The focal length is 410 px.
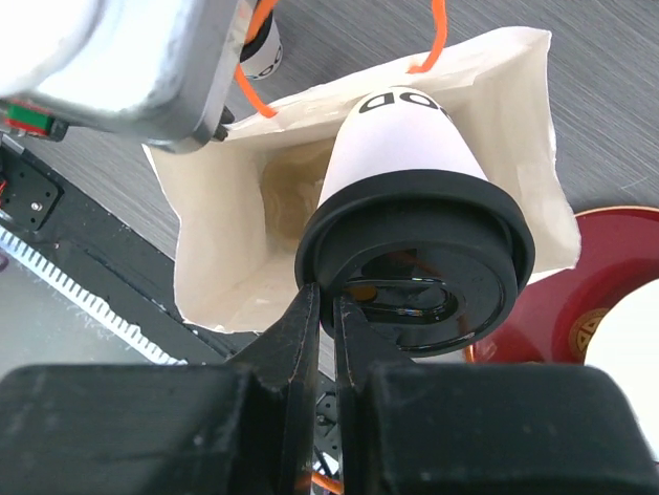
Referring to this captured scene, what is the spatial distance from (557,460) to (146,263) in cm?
54.0

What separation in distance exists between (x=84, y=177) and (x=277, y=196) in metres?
0.271

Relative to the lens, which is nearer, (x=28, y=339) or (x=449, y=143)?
(x=449, y=143)

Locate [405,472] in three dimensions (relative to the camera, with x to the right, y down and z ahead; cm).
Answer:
(0.6, 1.8, 3.3)

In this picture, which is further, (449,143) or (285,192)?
(285,192)

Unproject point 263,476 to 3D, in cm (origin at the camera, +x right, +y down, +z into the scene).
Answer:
(-1.0, 3.4, 6.0)

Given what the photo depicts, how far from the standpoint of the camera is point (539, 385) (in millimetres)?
32

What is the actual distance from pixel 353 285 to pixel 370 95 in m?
0.110

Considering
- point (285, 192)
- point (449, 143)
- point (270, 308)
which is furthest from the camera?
point (285, 192)

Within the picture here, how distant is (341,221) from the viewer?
0.142 metres

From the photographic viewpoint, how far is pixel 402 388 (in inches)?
1.45

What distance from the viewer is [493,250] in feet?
0.428

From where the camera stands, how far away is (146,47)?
0.051m

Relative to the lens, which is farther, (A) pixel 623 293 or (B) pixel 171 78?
(A) pixel 623 293

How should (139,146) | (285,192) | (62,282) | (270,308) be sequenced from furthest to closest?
(62,282), (139,146), (285,192), (270,308)

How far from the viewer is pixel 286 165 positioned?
1.311 ft

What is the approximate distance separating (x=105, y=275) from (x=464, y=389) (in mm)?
567

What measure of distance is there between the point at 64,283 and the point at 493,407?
609 millimetres

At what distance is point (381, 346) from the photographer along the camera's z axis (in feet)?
0.290

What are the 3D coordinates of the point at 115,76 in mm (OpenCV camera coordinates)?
(-27, -21, 51)

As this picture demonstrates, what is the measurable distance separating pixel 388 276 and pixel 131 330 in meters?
0.482

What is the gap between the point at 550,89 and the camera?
0.430m

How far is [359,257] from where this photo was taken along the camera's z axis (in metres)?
0.131
